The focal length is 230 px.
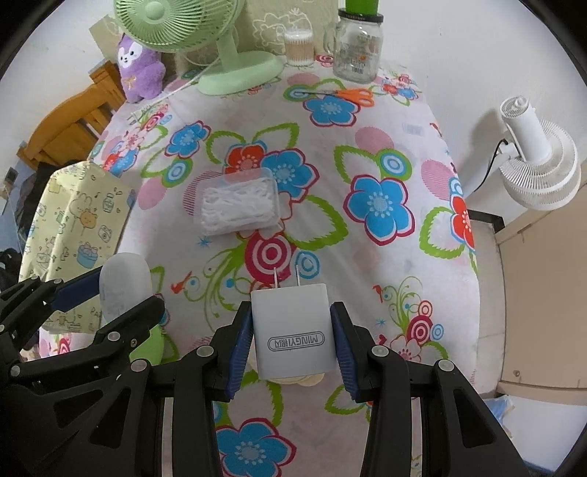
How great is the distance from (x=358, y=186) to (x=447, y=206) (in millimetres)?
116

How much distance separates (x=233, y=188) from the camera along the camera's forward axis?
0.768 feet

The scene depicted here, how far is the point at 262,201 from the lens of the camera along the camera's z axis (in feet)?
0.73

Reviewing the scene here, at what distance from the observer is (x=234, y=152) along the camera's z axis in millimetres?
268

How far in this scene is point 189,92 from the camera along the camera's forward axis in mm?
343

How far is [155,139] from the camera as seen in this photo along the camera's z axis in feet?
0.99

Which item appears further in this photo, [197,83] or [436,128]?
[197,83]

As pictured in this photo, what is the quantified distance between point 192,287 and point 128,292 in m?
0.10

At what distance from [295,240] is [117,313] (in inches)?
6.69

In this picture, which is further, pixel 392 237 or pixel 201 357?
pixel 392 237

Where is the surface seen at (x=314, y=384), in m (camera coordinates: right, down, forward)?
(0.020, 0.119, 0.176)

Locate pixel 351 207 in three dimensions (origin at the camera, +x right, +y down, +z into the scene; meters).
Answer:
(0.063, -0.047, 0.230)

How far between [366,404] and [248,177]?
268 mm

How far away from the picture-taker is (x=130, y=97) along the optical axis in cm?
34.9

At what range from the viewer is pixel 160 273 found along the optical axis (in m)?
0.23

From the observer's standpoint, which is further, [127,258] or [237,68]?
[237,68]

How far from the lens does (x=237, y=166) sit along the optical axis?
10.29 inches

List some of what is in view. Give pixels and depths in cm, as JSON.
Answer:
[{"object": "white plug charger", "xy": [294, 327], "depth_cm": 10.4}, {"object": "case", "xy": [123, 284], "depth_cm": 11.3}]
